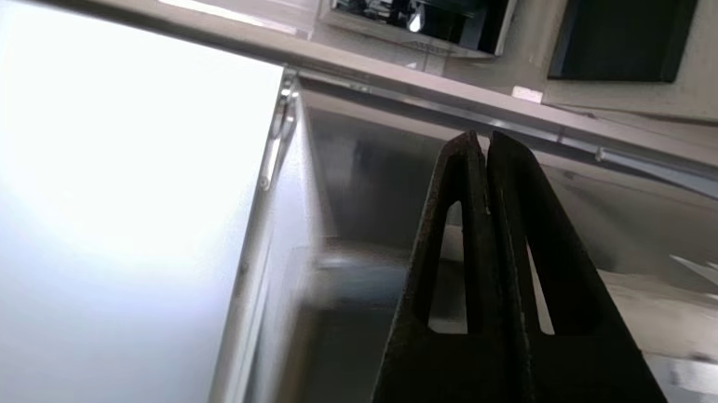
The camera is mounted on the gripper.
### Estimate the real-world distance between the surface at (27,375) and the surface at (254,105).
Options: 35.9 centimetres | 93.9 centimetres | 58.0 centimetres | 22.2 centimetres
35.9 centimetres

### camera to the surface at (27,375) distance pls
Options: 138.6 centimetres | 66.9 centimetres | 32.3 centimetres
66.9 centimetres

### Please verify whether the lens is less than 120 centimetres from the surface at (578,122).
Options: Yes | No
Yes

